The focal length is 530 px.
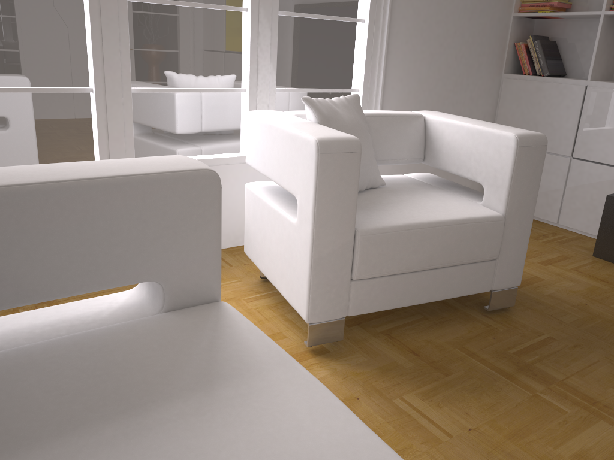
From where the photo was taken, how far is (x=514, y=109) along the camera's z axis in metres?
3.96

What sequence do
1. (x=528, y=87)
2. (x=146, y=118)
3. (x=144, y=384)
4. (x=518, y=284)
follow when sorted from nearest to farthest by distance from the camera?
1. (x=144, y=384)
2. (x=518, y=284)
3. (x=146, y=118)
4. (x=528, y=87)

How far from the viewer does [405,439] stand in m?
1.63

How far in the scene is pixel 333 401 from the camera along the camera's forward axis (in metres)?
0.97

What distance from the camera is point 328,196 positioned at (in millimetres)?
1876

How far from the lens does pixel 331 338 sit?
2090 mm

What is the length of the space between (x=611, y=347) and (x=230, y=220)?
1967 mm

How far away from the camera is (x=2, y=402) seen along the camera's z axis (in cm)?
91

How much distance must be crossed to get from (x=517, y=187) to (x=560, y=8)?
2247 mm

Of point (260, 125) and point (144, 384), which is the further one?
point (260, 125)

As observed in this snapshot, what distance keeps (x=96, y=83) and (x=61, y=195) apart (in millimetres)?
1554

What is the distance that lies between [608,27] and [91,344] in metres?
3.66

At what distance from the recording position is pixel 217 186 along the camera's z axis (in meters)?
1.26

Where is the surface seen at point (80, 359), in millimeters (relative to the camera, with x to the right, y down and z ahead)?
(-446, 277, 1048)

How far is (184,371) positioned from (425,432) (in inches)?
37.8

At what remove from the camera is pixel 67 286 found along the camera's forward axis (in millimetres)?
1123

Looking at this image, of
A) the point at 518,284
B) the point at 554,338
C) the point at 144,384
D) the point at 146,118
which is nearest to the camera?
the point at 144,384

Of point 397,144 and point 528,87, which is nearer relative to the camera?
point 397,144

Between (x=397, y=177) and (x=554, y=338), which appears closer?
(x=554, y=338)

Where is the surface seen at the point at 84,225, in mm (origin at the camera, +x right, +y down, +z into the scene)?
(-464, 14, 1107)

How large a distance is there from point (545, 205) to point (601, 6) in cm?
140

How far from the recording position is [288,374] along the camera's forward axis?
1.03m

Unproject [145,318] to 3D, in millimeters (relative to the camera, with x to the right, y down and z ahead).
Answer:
(-373, 230, 1228)
